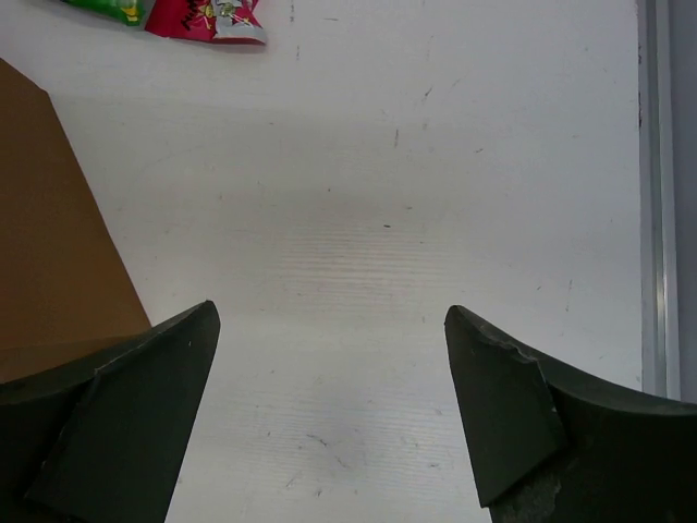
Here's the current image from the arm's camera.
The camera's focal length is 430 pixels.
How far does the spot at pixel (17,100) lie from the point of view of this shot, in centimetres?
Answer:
Along the camera's viewing axis, the spot at pixel (17,100) is 28.6cm out.
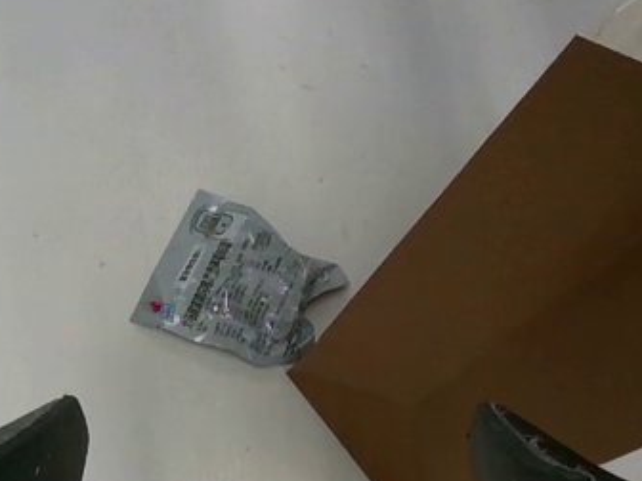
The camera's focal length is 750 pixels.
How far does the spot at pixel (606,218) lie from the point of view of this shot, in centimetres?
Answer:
Along the camera's viewing axis, the spot at pixel (606,218) is 20.3cm out.
